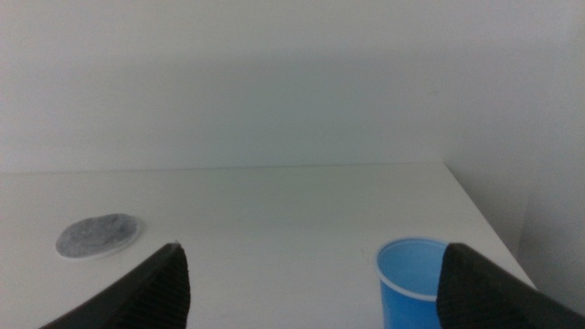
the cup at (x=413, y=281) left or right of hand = right
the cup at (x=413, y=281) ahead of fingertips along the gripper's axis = 171 mm
